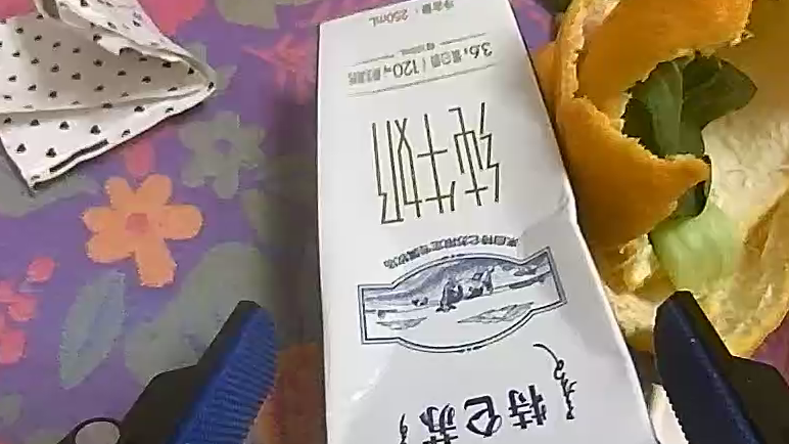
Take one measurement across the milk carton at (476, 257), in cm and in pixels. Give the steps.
Actual size ~ 5.2 cm
Endpoints: (319, 293), (583, 234)
Apparent size = sqrt((583 - 319)**2 + (293 - 234)**2) = 271 px
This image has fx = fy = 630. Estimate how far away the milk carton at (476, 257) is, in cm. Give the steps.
Distance = focal length * actual size / apparent size = 630 * 5.2 / 271 = 12.1 cm
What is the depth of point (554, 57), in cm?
14.4
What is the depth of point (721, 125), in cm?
18.1
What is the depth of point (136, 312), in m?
0.135
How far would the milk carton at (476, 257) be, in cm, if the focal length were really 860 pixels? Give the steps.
Distance = focal length * actual size / apparent size = 860 * 5.2 / 271 = 16.5 cm
